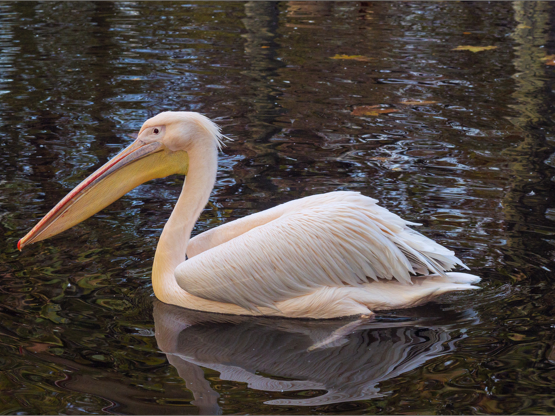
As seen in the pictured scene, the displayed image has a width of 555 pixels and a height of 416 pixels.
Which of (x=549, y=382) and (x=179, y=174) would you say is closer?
(x=549, y=382)

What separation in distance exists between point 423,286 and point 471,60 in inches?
257

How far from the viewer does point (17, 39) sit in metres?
10.3

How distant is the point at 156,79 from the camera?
7972 mm

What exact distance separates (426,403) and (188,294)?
1282 millimetres

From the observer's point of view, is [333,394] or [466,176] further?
[466,176]

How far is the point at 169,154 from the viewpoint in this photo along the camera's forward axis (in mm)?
3478

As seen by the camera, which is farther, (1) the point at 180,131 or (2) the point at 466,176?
(2) the point at 466,176

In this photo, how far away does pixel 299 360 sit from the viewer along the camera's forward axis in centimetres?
290

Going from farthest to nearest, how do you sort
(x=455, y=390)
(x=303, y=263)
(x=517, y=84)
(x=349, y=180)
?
(x=517, y=84) > (x=349, y=180) > (x=303, y=263) > (x=455, y=390)

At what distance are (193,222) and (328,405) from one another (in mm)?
1281

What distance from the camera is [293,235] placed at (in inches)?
127

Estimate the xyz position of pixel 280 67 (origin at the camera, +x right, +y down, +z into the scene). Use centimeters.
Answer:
(4, -176, 872)

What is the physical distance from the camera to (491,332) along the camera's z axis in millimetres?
3047

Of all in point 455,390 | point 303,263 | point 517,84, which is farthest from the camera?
point 517,84

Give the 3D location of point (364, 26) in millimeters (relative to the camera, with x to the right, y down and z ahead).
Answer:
(1455, -3052, 11741)

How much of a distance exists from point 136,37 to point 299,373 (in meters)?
8.91

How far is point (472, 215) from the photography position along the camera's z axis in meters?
4.27

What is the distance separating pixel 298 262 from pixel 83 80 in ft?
18.4

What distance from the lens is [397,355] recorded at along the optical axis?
292cm

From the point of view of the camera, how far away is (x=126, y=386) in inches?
104

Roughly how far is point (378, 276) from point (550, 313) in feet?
2.57

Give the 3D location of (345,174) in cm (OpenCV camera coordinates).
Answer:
(49, -24, 507)
